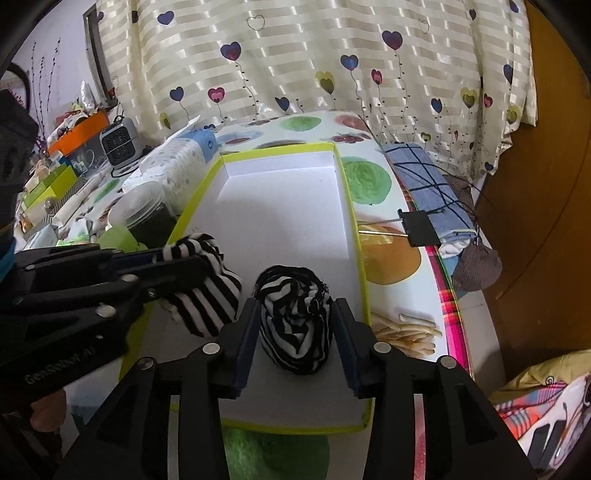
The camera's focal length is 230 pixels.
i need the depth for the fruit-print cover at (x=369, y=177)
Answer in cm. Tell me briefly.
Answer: It's about 25.5cm away.
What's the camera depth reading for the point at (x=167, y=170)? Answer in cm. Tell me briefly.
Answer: About 21.7cm.
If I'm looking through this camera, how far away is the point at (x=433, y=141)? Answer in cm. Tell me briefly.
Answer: That's 59.0cm.
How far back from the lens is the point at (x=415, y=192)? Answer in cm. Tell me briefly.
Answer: About 50.7cm from the camera.
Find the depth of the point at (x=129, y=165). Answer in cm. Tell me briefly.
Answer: Roughly 47.3cm from the viewpoint.
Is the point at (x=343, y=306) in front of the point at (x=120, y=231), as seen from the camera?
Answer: yes
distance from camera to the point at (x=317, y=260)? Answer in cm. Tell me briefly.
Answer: That's 18.2cm.
